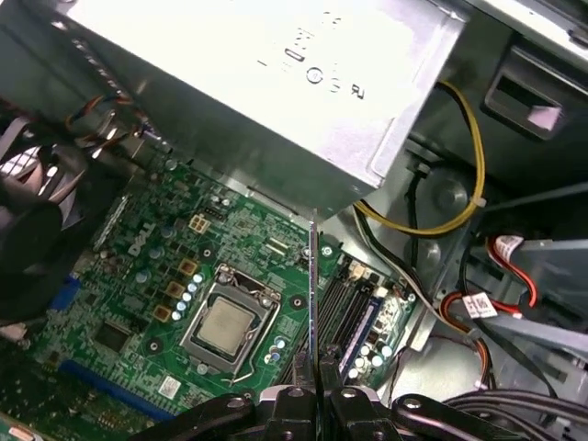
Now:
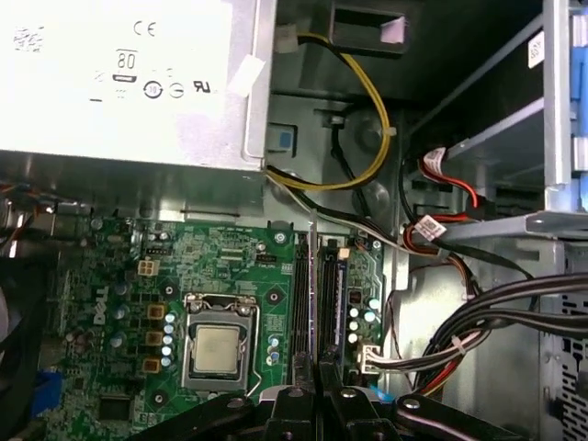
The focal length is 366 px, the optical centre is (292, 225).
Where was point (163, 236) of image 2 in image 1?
[225, 202]
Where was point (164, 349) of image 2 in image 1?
[180, 304]
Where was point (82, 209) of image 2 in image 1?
[162, 146]
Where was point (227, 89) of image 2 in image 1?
[378, 104]
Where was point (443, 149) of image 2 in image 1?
[520, 239]
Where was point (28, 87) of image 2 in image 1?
[210, 27]
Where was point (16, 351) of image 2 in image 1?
[62, 245]
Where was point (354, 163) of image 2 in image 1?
[421, 214]
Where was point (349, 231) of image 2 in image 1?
[390, 274]
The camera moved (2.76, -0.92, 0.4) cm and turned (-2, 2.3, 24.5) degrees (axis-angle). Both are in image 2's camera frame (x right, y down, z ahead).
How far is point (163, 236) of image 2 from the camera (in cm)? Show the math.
Same point in image 1: (225, 202)
Lens distortion: small
With the camera's turn undone = (225, 202) rotated by (2, -2.3, -24.5) degrees = (204, 223)
Shift in x = 204 − 163 = 41 px
Pixels from centre = 204 − 292 = -88 px
Depth = (focal length × move right − pixels from centre × move ahead) / shift = (366 × 2.76 − (-88) × 0.4) / 41 = (1010.16 − (-35.2)) / 41 = 1045.36 / 41 = 25.5 cm
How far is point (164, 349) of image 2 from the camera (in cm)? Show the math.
Same point in image 1: (180, 304)
Lens distortion: small
With the camera's turn undone = (180, 304) rotated by (2, -2.3, -24.5) degrees = (206, 334)
Shift in x = 206 − 164 = 42 px
Pixels from centre = 206 − 292 = -86 px
Depth = (focal length × move right − pixels from centre × move ahead) / shift = (366 × 2.76 − (-86) × 0.4) / 42 = (1010.16 − (-34.4)) / 42 = 1044.56 / 42 = 24.9 cm
